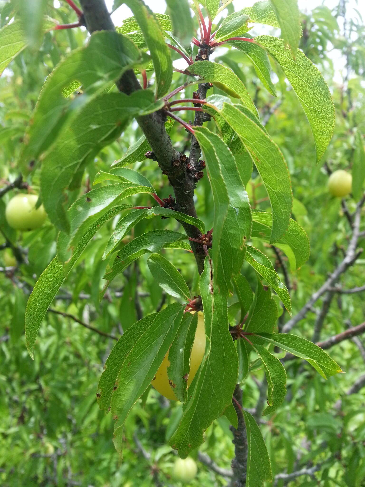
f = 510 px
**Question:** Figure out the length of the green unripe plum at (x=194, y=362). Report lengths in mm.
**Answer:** About 41 mm

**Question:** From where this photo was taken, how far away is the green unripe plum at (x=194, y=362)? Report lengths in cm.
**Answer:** About 23.2 cm

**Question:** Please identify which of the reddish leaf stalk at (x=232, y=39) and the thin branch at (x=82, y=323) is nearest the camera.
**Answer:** The reddish leaf stalk

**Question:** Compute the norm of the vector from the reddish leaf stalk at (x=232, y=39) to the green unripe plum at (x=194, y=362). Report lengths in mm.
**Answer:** About 143 mm

